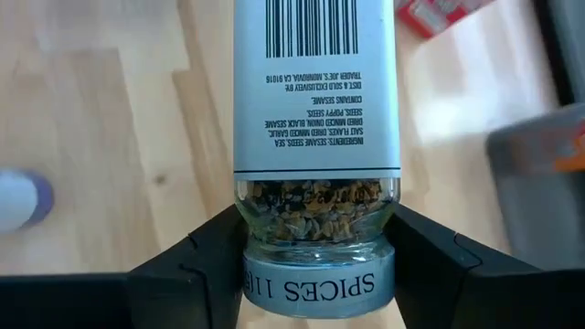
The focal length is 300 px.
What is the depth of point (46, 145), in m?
0.183
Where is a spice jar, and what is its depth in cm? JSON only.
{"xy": [317, 136], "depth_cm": 7.0}
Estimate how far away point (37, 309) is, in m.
0.036
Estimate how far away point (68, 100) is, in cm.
18.9
